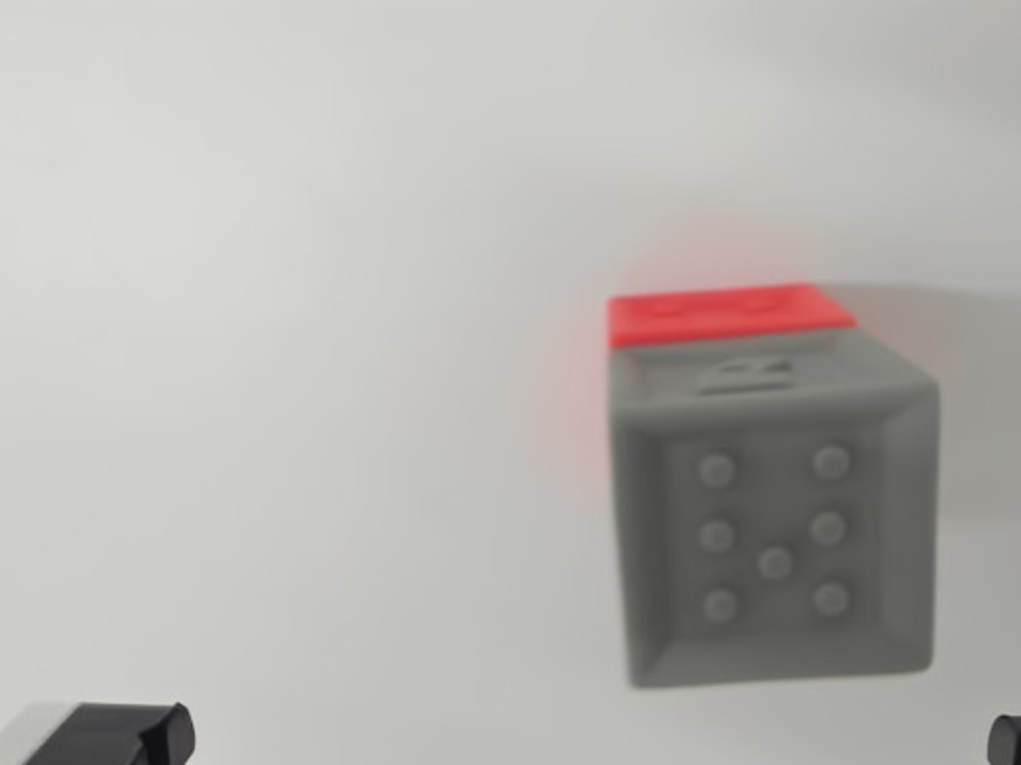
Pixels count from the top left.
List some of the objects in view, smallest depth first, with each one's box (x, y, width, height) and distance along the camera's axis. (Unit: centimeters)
- gray cube block: [610, 328, 330, 358], 17.3 cm
- red block: [608, 283, 248, 65], 23.1 cm

